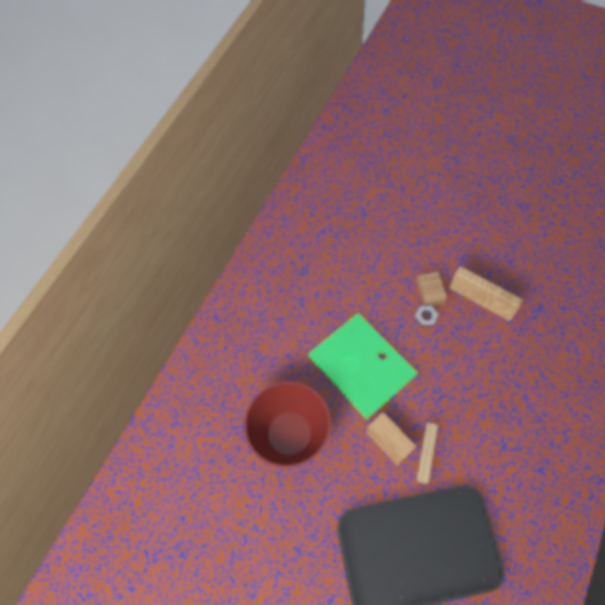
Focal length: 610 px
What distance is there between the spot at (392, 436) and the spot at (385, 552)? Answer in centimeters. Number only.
16.1
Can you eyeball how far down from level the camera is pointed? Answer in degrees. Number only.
65
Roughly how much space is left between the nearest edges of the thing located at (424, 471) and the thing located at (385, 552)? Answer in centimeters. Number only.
1.3
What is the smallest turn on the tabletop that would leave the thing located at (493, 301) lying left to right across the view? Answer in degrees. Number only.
33
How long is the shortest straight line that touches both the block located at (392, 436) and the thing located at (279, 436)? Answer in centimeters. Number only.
6.1
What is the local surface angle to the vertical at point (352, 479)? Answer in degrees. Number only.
90
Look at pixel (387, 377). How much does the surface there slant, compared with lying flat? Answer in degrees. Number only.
0
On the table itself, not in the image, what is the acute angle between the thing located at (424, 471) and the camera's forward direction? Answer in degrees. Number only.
19
